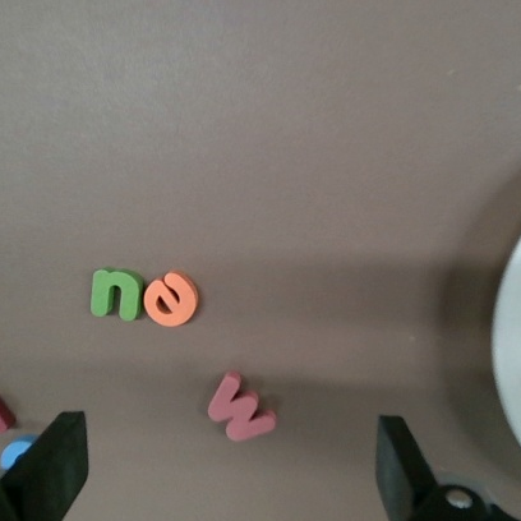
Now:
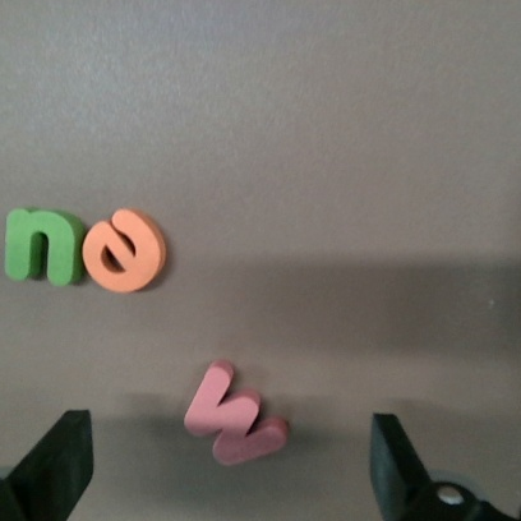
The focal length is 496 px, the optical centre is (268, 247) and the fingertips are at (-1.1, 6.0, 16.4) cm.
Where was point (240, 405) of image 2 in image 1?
[245, 402]
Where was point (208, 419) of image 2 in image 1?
[224, 411]
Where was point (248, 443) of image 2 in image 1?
[250, 426]
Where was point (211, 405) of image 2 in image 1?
[226, 401]
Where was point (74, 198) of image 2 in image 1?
[138, 262]
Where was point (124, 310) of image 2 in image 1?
[169, 338]
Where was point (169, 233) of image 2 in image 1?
[201, 287]
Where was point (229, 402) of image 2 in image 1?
[237, 399]
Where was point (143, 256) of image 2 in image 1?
[184, 303]
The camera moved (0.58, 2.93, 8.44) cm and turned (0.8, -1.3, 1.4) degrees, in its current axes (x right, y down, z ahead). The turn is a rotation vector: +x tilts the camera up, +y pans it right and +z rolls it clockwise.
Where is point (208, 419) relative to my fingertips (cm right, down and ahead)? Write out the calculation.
In image 1: (224, 411)
Lens distortion: small
Without the rotation = (224, 411) rotated by (-0.8, 1.3, -1.4) degrees = (239, 419)
Parallax in x = 239 - 208 = 31 px
Pixels from centre = 239 - 268 = -29 px
Depth = (focal length · move right - pixels from centre · move ahead) / parallax = (496 · 0.58 - (-29) · 8.44) / 31 = (287.68 - (-244.76)) / 31 = 532.44 / 31 = 17.2 cm
Right of the camera = (x - centre x) · depth / focal length = (208 - 268) · 17.2 / 496 = -2.1 cm
Down from the camera = (y - centre y) · depth / focal length = (419 - 247) · 17.2 / 496 = 6.0 cm
Offset = (right, down, depth) - fingertips = (-2.1, 6.0, 17.2) - (-1.1, 6.0, 16.4) = (-1.0, 0.0, 0.8) cm
Between the fingers? maybe
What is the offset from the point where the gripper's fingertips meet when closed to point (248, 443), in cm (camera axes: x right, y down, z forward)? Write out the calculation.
In image 1: (250, 426)
Lens distortion: small
Without the rotation = (250, 426) rotated by (-0.8, 1.3, -1.4) degrees = (266, 434)
Parallax in x = 266 - 248 = 18 px
Pixels from centre = 266 - 268 = -2 px
Depth = (focal length · move right - pixels from centre · move ahead) / parallax = (496 · 0.58 - (-2) · 8.44) / 18 = (287.68 - (-16.88)) / 18 = 304.56 / 18 = 16.9 cm
Right of the camera = (x - centre x) · depth / focal length = (248 - 268) · 16.9 / 496 = -0.7 cm
Down from the camera = (y - centre y) · depth / focal length = (443 - 247) · 16.9 / 496 = 6.7 cm
Offset = (right, down, depth) - fingertips = (-0.7, 6.7, 16.9) - (-1.1, 6.0, 16.4) = (0.4, 0.7, 0.5) cm
Between the fingers? yes
